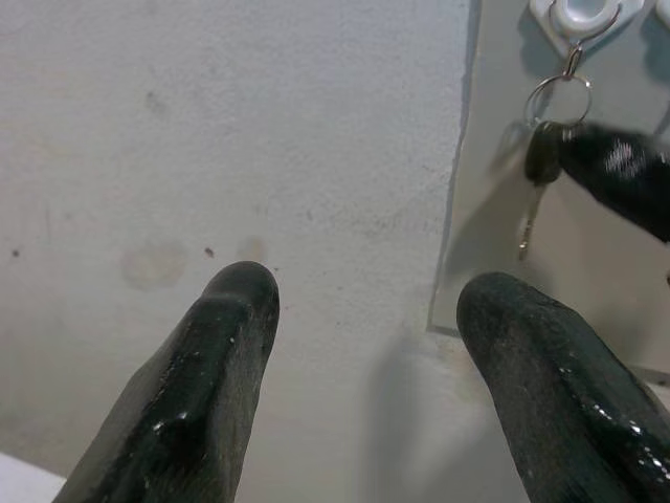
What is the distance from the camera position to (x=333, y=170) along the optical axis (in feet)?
0.962

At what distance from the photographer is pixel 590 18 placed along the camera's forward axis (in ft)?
0.711

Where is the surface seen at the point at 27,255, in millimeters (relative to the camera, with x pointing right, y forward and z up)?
(-304, 411, -5)

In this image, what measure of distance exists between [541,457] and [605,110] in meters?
0.221

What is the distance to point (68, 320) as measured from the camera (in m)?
0.417

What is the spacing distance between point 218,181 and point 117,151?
97mm

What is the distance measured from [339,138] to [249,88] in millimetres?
75

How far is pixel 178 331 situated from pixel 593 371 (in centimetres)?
6.6

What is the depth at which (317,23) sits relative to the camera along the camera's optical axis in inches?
10.66

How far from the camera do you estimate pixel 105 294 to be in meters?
0.392

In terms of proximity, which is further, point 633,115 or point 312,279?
point 312,279

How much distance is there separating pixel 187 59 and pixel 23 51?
0.530ft

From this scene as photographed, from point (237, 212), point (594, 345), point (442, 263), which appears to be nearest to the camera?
point (594, 345)

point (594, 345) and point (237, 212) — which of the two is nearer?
point (594, 345)

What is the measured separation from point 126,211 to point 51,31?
15.1 cm

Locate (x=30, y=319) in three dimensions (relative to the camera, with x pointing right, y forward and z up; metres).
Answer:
(-0.318, 0.434, -0.071)

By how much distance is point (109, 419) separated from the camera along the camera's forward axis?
0.061m

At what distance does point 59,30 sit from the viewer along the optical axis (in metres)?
0.336

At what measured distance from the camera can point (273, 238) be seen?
1.056 feet

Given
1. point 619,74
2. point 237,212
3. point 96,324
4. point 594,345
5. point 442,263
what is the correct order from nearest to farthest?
point 594,345 < point 619,74 < point 442,263 < point 237,212 < point 96,324

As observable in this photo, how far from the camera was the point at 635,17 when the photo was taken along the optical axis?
21.4cm

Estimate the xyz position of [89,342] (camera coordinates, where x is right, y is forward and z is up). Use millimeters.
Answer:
(-246, 415, -90)

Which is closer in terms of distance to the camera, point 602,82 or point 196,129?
point 602,82
